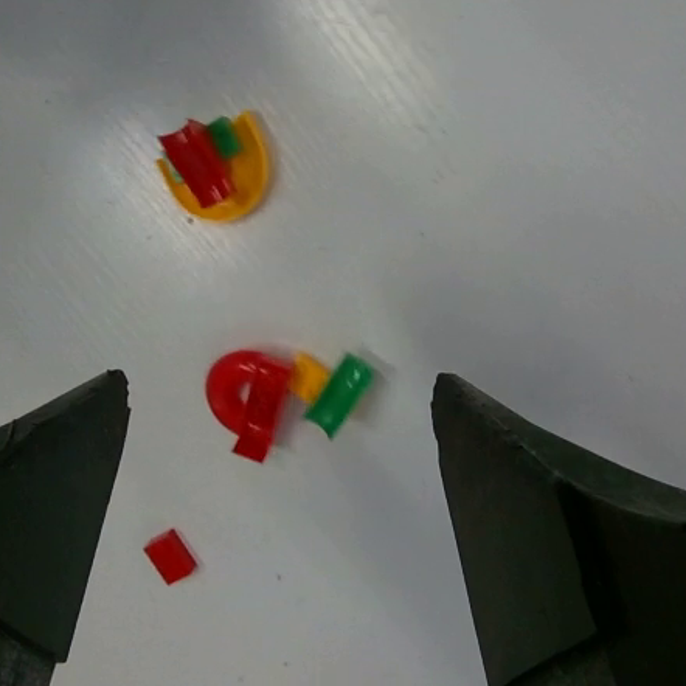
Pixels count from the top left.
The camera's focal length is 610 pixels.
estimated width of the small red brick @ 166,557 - 2.0 cm.
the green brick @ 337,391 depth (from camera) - 26.4 cm.
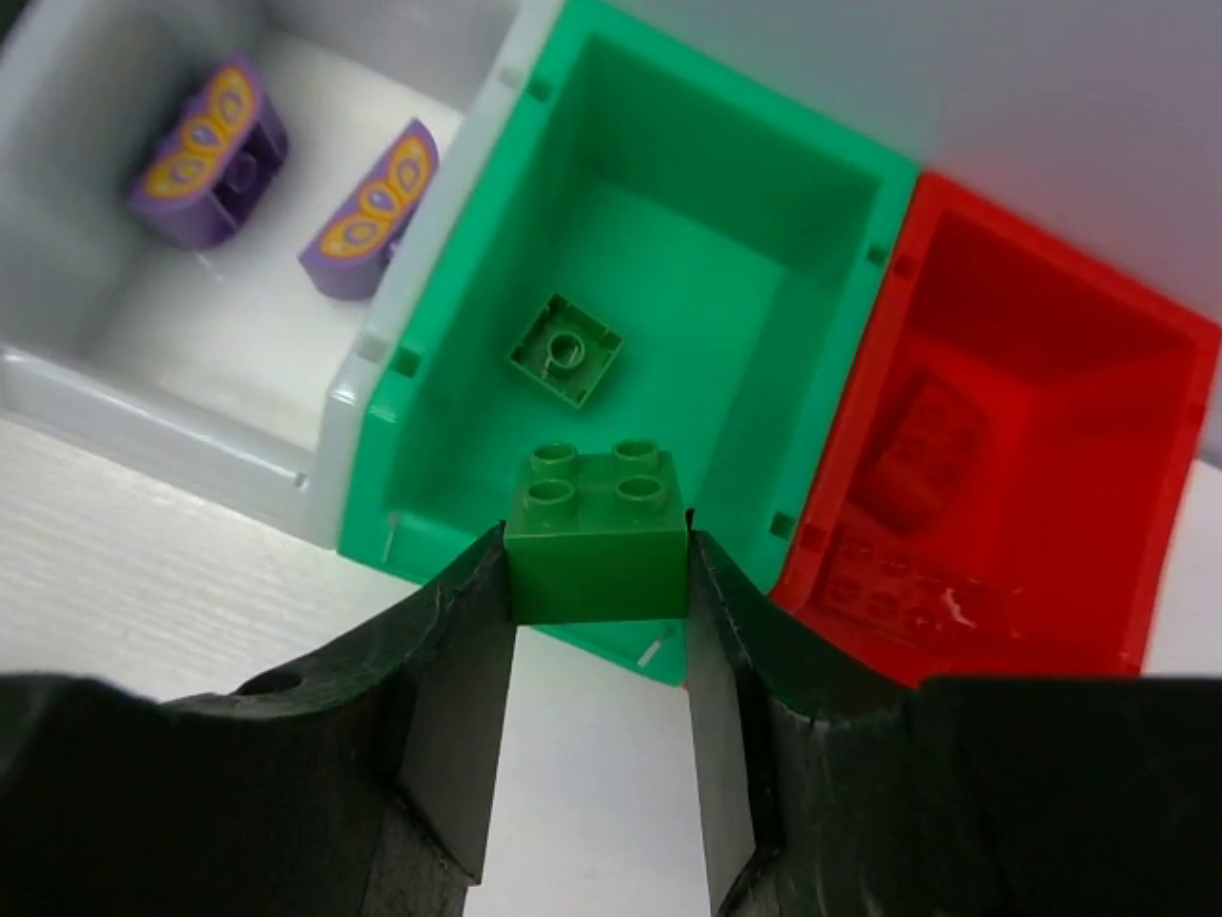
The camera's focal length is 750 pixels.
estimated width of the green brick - 3.1 cm.
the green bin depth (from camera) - 25.7 cm.
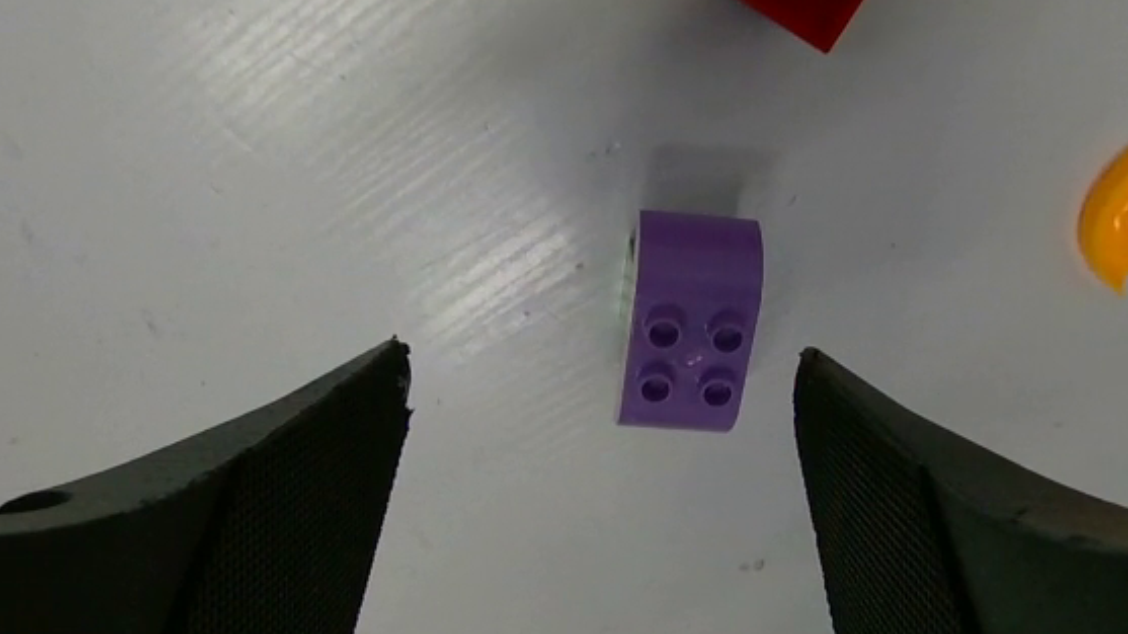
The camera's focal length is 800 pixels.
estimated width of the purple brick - 3.2 cm.
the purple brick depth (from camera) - 19.8 cm.
